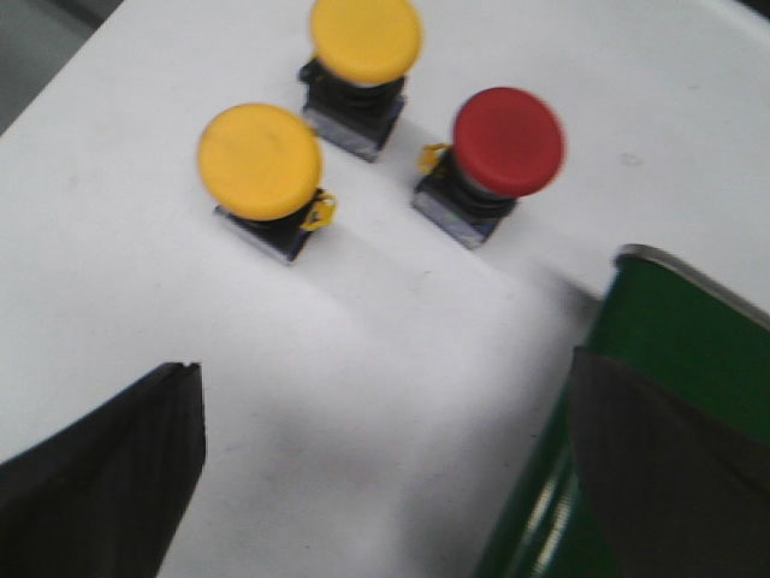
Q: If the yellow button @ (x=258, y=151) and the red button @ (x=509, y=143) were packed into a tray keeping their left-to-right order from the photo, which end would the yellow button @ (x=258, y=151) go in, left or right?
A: Left.
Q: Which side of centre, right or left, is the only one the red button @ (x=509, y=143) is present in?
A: Right.
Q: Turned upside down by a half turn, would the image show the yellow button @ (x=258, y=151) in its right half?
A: Yes.
